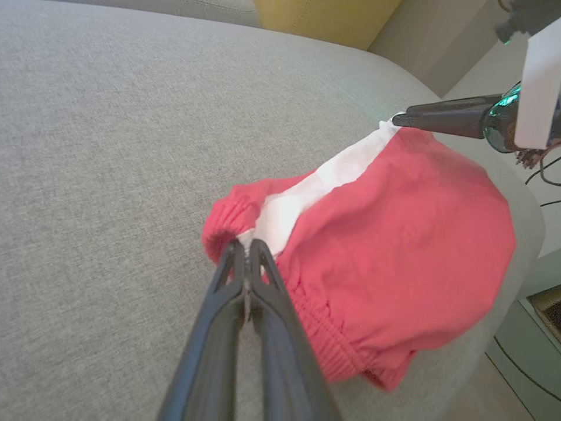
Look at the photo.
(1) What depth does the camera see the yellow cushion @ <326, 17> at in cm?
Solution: Approximately 64.4 cm.
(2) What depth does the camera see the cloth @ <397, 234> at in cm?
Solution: Approximately 19.1 cm.
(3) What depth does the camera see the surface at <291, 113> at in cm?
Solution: Approximately 28.3 cm.
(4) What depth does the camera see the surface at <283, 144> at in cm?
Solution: Approximately 24.8 cm.
